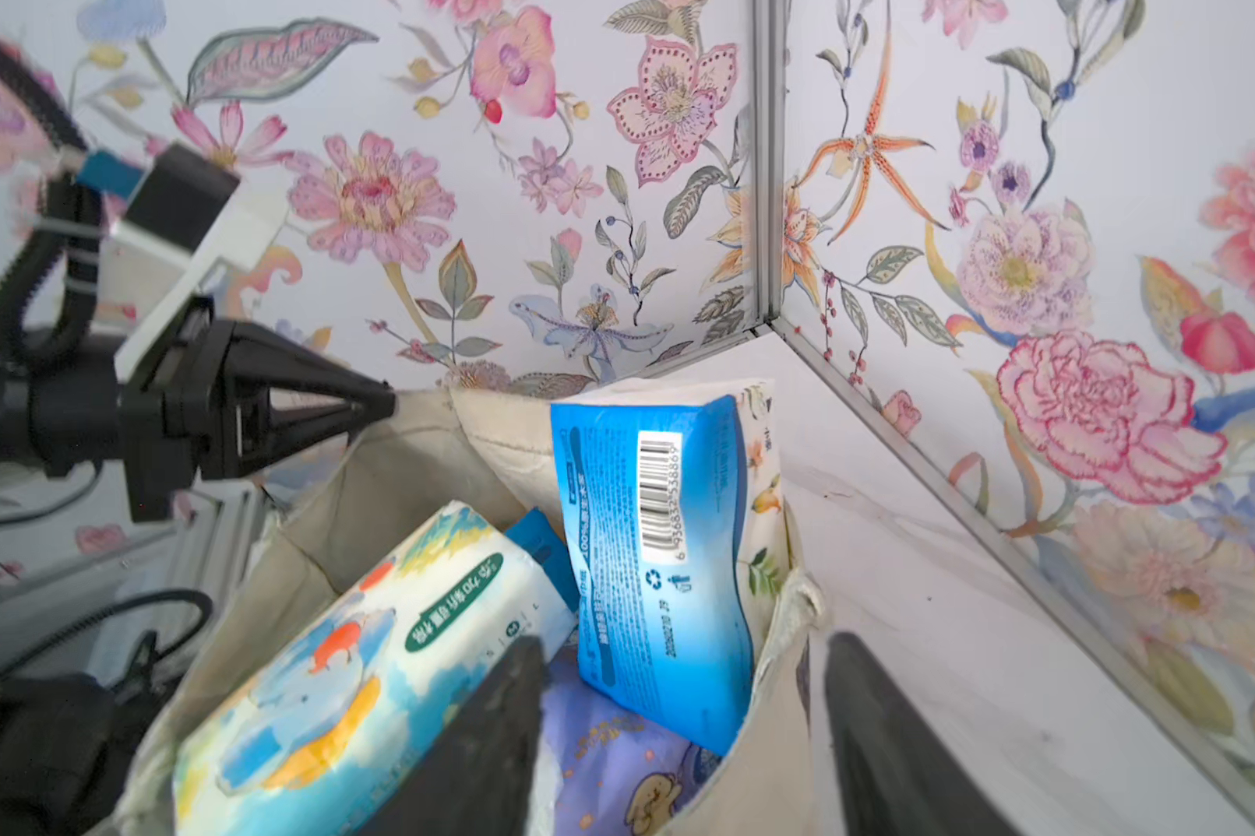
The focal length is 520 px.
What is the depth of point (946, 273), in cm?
50.6
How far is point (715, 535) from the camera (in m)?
0.197
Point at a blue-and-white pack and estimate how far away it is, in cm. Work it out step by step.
Position in the image: (666, 458)
Edge pixels: (658, 383), (698, 744)
Size in pixels = √((698 - 658)² + (744 - 383)²) = 363 px
True size ≈ 14.2 cm
Distance = focal length × true size / size in pixels = 520 × 14.2 / 363 = 20.3 cm
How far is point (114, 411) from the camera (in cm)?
22.5
